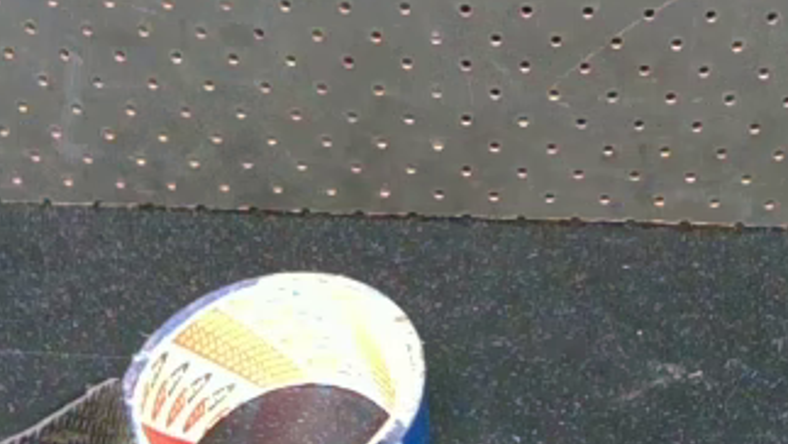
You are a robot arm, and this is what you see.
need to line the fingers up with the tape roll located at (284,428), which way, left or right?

left

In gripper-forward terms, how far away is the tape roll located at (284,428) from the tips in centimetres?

approximately 12.3 centimetres

